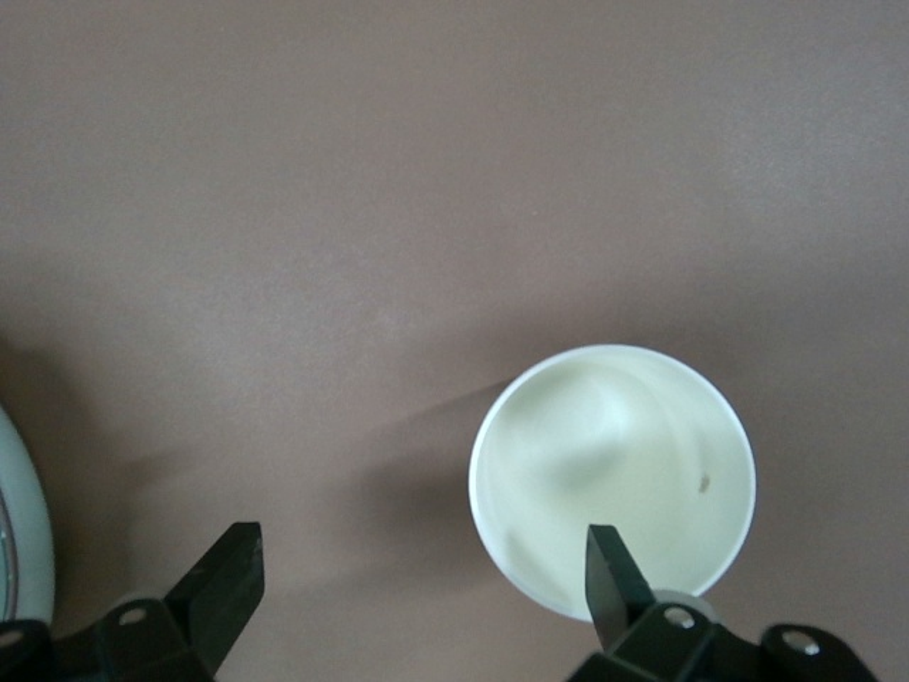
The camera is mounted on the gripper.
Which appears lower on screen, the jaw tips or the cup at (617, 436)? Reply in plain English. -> In the photo, the jaw tips appear lower than the cup at (617, 436).
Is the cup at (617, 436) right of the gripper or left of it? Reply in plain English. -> From what I can see, right.
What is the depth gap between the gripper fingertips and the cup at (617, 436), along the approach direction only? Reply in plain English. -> The cup at (617, 436): 5.9 centimeters.
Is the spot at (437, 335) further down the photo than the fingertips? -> No.
